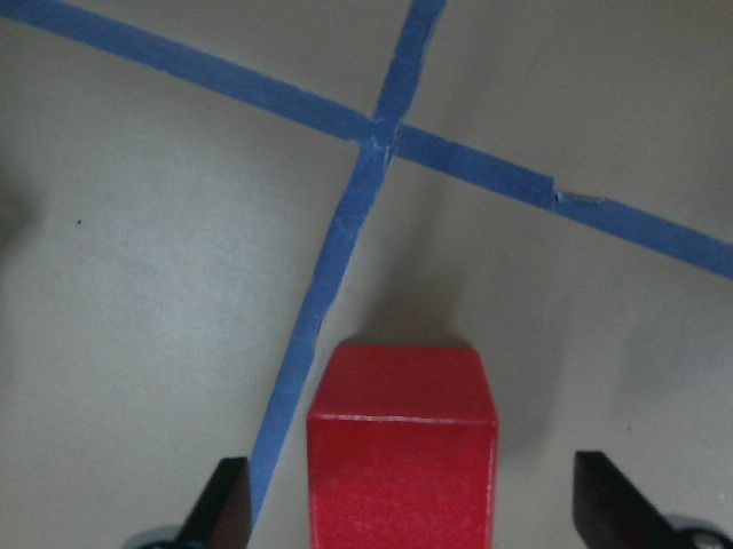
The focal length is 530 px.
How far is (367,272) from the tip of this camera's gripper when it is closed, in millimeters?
61

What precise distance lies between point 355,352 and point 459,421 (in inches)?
2.03

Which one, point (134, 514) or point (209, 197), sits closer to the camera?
point (209, 197)

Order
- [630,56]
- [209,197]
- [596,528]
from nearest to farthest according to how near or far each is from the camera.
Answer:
[596,528] < [630,56] < [209,197]

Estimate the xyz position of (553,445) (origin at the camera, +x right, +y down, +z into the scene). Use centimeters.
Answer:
(6.4, 5.9, 18.5)

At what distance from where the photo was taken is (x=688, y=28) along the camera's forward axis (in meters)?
0.149

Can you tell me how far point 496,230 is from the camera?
16.8 cm

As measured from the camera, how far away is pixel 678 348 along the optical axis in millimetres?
172

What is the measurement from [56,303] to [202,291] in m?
0.054

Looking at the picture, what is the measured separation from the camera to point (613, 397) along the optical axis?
17.8 cm

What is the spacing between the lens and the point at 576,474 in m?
0.143

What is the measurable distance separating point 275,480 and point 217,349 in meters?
0.055

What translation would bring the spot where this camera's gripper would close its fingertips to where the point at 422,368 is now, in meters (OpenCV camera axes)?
(0.004, -0.029, 0.002)

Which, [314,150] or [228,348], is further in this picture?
[228,348]

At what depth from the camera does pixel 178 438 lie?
0.651 feet

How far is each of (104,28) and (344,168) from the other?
0.280 feet

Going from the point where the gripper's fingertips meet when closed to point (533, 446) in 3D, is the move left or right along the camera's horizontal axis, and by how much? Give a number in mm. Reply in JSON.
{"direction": "right", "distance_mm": 45}

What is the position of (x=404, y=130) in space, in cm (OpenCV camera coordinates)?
(1.1, -4.4, 16.3)

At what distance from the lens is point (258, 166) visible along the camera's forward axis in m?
0.170

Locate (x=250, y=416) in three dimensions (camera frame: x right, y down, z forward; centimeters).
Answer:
(-4.3, 5.2, 19.3)

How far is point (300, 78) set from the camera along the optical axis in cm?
16.2

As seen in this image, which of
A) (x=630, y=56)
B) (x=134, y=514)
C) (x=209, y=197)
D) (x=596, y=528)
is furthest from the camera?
(x=134, y=514)

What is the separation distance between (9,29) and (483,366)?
0.615ft

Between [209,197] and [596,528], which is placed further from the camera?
[209,197]

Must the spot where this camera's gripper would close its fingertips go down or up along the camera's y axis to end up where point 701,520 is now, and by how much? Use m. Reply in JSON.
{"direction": "down", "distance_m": 0.030}

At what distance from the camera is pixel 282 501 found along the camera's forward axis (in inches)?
7.92

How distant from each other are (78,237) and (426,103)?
125 millimetres
